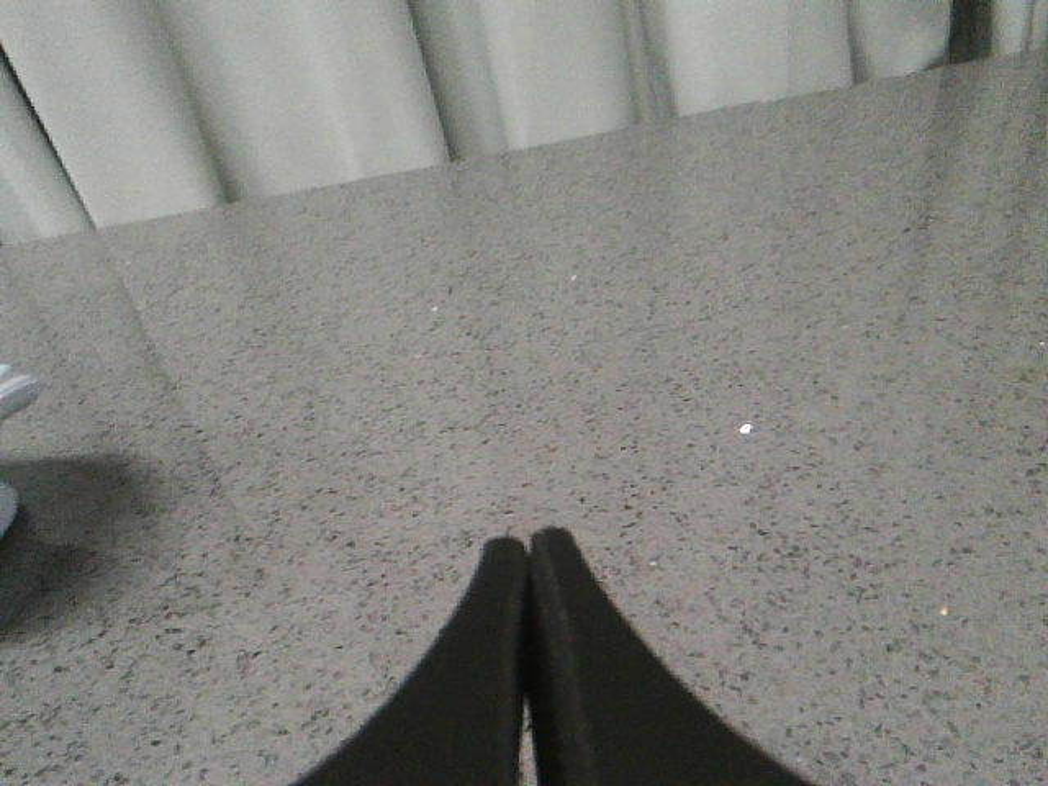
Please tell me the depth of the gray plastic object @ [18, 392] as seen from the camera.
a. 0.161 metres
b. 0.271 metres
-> b
